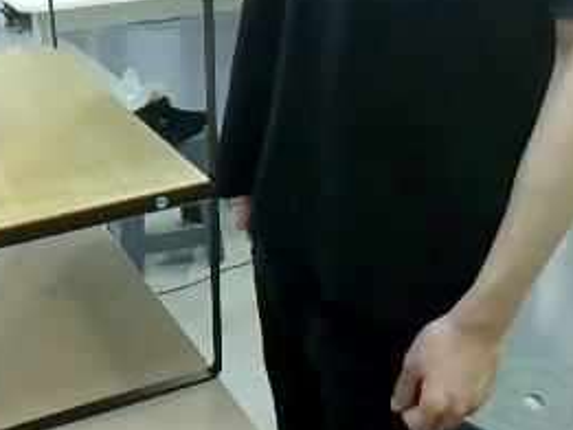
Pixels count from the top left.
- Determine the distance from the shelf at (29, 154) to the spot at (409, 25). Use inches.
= 11.7
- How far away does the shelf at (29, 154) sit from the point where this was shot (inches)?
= 21.4
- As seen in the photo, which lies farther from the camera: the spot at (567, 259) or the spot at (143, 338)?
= spot at (567, 259)
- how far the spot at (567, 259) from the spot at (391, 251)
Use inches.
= 76.7
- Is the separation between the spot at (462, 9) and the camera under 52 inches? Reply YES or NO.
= YES
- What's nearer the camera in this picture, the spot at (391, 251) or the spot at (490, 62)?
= spot at (490, 62)
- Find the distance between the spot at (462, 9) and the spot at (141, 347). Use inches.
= 14.1
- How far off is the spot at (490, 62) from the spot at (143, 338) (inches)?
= 13.6
